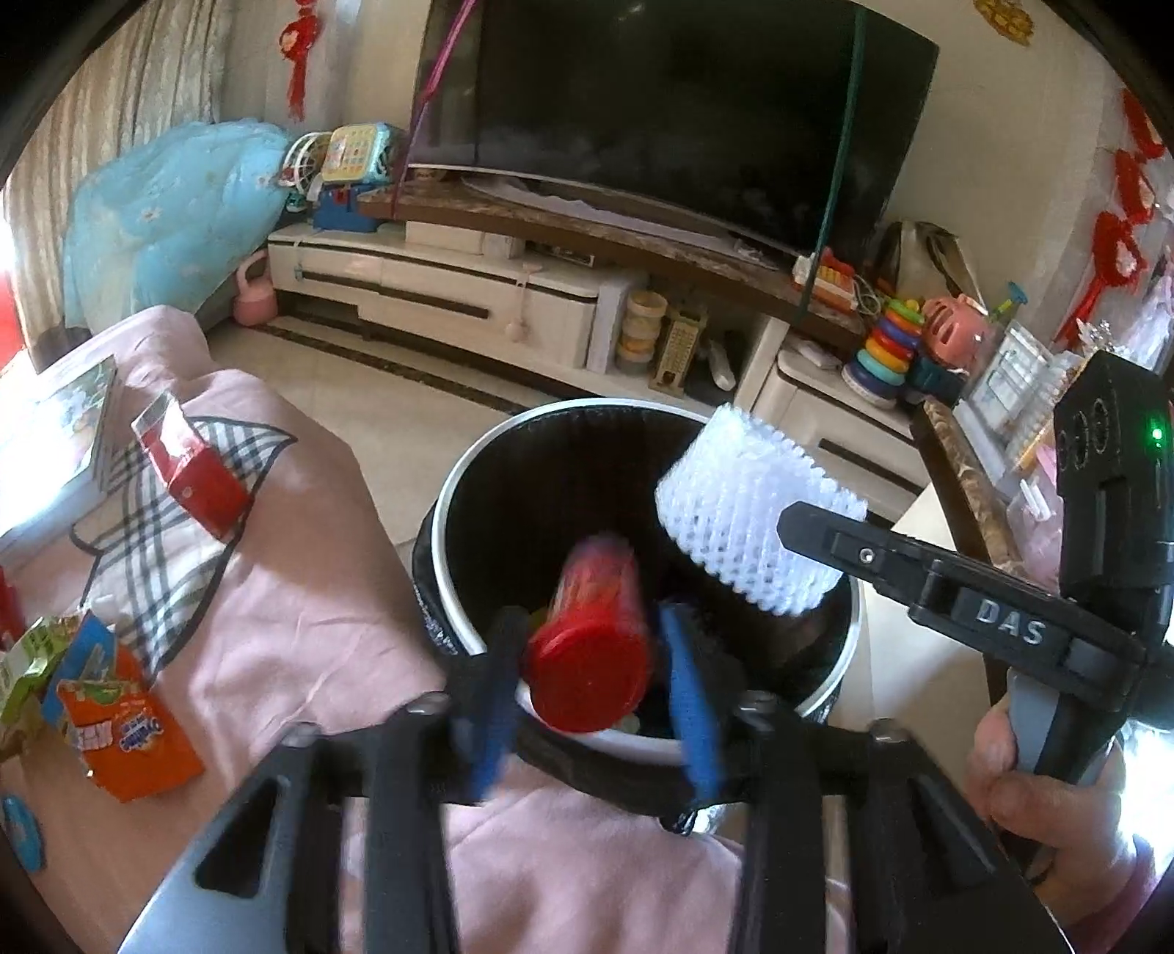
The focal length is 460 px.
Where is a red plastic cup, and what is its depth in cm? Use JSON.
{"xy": [591, 646], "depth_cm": 10.0}
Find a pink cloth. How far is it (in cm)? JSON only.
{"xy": [294, 588], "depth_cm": 16.9}
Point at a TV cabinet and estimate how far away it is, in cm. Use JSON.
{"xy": [456, 287], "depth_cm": 95.6}
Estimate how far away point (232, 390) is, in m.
0.249
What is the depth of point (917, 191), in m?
0.689
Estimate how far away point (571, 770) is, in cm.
13.6
